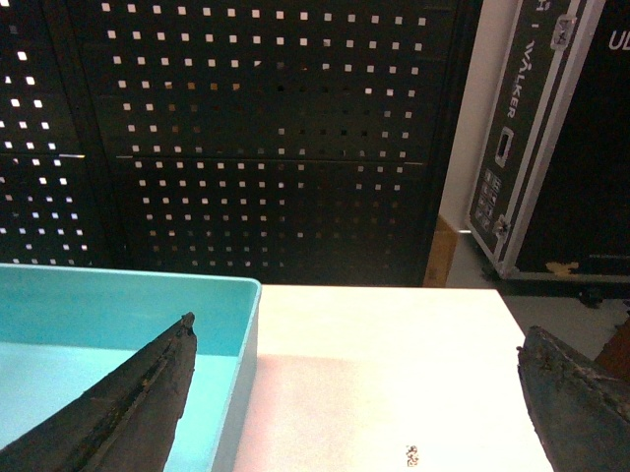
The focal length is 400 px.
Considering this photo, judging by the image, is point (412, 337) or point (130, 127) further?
point (130, 127)

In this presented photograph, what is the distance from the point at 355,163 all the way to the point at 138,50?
41.1 centimetres

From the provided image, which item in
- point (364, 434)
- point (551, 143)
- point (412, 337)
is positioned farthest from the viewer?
point (551, 143)

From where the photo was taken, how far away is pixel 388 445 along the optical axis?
361 millimetres

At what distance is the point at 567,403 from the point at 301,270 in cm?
79.3

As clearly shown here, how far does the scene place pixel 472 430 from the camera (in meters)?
0.38

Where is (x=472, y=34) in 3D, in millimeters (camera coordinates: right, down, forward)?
(241, -336, 628)

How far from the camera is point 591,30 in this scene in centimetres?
114.0

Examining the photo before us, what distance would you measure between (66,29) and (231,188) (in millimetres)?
353

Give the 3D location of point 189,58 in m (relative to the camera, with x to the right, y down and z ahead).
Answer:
(-0.215, -0.304, 0.641)

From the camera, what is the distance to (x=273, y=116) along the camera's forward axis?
2.284ft

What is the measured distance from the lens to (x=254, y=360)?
402 mm

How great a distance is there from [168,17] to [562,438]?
0.72 meters

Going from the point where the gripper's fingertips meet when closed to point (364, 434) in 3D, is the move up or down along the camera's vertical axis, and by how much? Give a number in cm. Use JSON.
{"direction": "down", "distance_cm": 15.6}

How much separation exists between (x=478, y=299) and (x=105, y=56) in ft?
2.26

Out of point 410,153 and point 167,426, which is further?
point 410,153

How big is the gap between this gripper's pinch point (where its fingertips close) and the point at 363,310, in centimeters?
42.1

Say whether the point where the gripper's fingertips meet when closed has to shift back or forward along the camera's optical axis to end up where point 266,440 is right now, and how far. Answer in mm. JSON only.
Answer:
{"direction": "forward", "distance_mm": 260}

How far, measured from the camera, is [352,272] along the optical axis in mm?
876

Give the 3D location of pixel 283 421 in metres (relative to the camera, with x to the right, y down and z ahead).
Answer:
(-0.036, 0.171, 0.378)

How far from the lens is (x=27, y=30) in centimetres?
61.2

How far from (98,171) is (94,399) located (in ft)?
2.55

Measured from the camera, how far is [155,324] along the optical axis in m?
0.41

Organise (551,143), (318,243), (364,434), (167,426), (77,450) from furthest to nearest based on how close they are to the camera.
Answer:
(551,143)
(318,243)
(364,434)
(167,426)
(77,450)

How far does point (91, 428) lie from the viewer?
64 millimetres

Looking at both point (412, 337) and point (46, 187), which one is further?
point (46, 187)

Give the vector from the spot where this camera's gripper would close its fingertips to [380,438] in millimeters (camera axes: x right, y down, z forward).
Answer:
(46, 159, 266)
